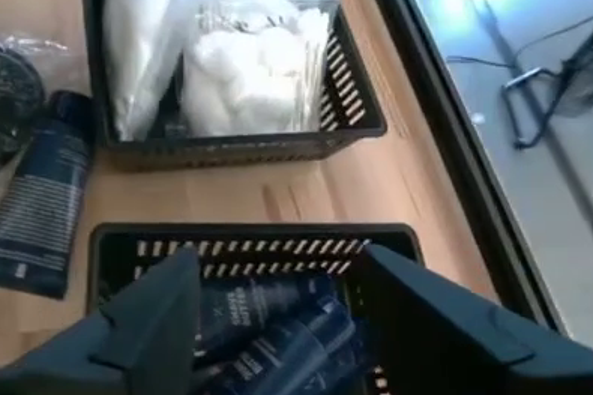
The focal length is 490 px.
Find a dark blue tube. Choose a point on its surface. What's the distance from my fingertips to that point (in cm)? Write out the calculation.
Where the fingertips would meet: pixel (288, 262), depth ≈ 10.9 cm
Dark blue tube: pixel (23, 259), depth ≈ 23.4 cm
Forward = object depth − fingertip depth = 23.4 − 10.9 = 12.5 cm
Right of the fingertips ≈ -11.5 cm
Down from the fingertips ≈ 2.0 cm
Total distance = √(forward² + right² + down²) = √(12.5² + (-11.5)² + 2.0²) = 17.1 cm
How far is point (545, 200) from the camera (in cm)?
151.3
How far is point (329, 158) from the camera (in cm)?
31.7
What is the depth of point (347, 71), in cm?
29.4
